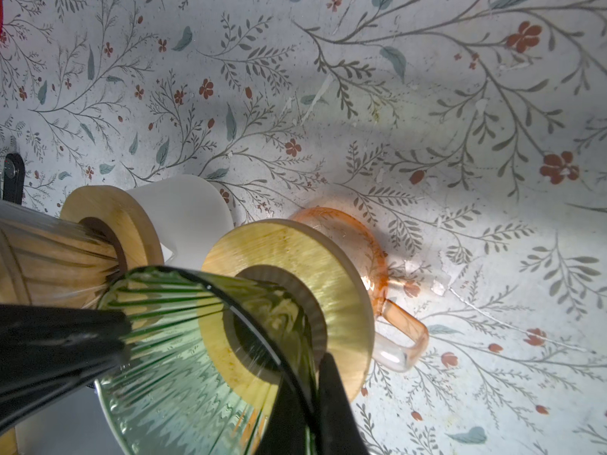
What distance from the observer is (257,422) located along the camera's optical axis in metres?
0.12

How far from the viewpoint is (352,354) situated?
4.41 inches

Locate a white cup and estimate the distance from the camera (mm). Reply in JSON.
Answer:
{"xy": [187, 212], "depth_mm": 205}

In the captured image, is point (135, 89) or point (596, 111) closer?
point (596, 111)

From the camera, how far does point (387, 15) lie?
0.17 m

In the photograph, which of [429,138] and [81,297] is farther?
[429,138]

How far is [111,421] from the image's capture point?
0.343 feet

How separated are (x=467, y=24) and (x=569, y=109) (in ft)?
0.25

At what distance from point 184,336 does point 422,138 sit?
0.18 metres

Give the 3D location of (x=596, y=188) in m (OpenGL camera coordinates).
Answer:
(0.171, 0.022, -0.141)

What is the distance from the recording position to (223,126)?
0.24 metres

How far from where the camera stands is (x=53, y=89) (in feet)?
1.12

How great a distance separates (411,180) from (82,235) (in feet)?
0.71

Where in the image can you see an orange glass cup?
(360, 252)

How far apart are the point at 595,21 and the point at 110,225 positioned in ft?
1.01

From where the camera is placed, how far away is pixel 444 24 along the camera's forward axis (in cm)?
15.8

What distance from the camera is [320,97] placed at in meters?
0.20

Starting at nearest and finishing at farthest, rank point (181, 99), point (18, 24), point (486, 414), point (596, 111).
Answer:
point (596, 111), point (486, 414), point (181, 99), point (18, 24)

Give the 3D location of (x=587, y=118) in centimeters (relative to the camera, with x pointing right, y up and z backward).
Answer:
(16.3, 5.9, -13.8)
